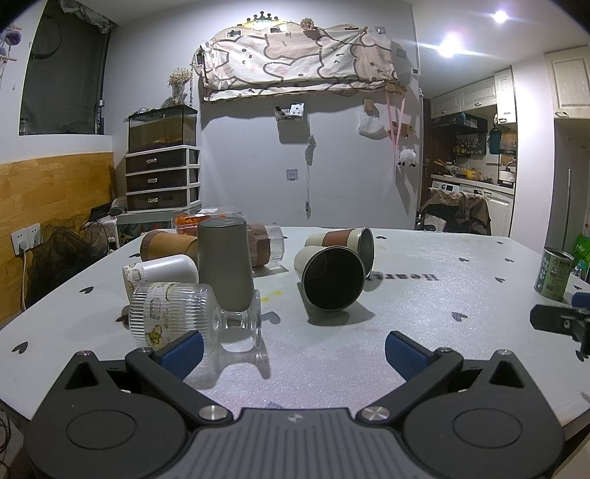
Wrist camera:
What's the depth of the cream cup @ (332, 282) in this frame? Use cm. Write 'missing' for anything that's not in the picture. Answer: 34.0 cm
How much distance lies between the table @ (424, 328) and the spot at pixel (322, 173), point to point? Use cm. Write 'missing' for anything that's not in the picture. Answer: 112.4 cm
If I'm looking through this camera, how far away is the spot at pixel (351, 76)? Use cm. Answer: 106.5 cm
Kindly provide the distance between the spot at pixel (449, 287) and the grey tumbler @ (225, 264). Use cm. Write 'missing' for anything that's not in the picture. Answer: 35.1 cm
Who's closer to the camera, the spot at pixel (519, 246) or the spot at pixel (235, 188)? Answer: The spot at pixel (519, 246)
